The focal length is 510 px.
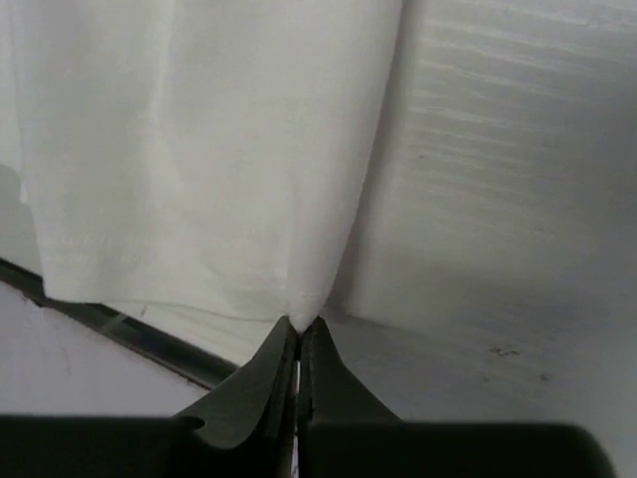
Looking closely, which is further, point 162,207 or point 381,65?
point 162,207

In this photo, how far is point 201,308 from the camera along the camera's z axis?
169mm

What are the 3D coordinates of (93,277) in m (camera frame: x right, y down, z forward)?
(-0.077, 0.013, 0.174)

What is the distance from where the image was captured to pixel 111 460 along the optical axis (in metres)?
0.03

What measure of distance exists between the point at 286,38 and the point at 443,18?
36 millimetres

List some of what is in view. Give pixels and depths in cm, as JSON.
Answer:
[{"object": "shirt", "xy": [195, 122], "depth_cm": 14.3}]

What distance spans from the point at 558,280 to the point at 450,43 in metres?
0.06

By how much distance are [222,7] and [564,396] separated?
0.12m

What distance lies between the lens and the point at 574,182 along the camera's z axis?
103mm

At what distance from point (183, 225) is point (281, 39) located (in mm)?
65

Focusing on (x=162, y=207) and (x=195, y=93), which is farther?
(x=162, y=207)

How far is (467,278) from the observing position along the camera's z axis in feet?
0.40

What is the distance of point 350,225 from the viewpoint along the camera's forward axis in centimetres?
13.2

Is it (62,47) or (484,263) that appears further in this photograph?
(62,47)

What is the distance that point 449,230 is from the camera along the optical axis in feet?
0.39

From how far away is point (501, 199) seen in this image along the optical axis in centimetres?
11.2

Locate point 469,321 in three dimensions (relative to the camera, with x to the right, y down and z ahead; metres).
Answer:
(0.038, 0.021, 0.126)

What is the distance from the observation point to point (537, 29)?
0.10 meters
